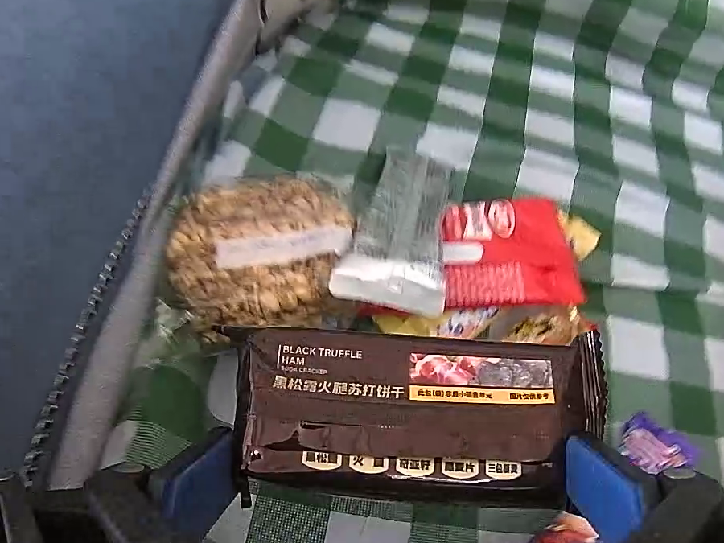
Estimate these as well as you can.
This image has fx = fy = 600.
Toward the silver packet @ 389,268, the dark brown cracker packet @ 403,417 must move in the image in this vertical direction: up.
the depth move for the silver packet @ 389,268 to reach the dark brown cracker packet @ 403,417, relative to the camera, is closer
